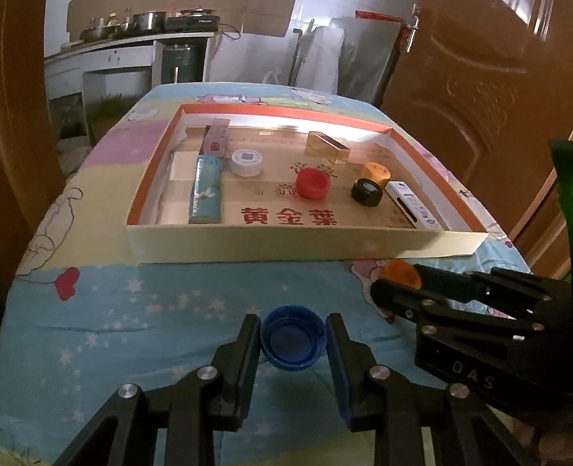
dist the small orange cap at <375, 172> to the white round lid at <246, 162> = 135 mm
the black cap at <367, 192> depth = 236 mm
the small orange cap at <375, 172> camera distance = 268 mm
